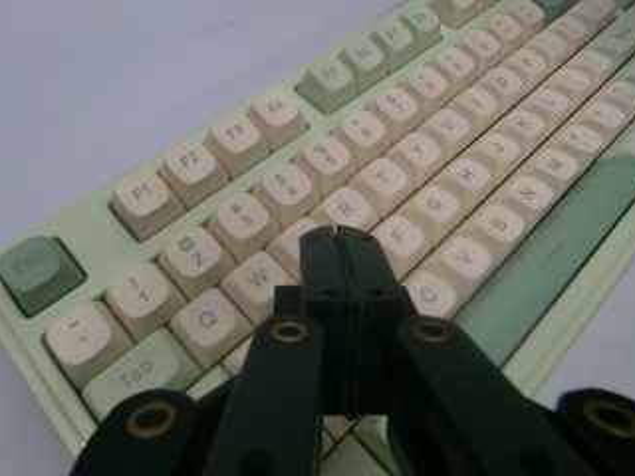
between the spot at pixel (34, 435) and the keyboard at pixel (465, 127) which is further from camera The keyboard at pixel (465, 127).
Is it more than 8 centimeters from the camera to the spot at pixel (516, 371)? Yes.
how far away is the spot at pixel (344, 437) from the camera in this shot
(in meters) 0.108 meters.
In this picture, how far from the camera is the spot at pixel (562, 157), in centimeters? 16.4 centimeters.
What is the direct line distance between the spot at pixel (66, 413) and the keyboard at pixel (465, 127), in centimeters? 16.2 centimeters.
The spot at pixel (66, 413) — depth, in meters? 0.109 meters.
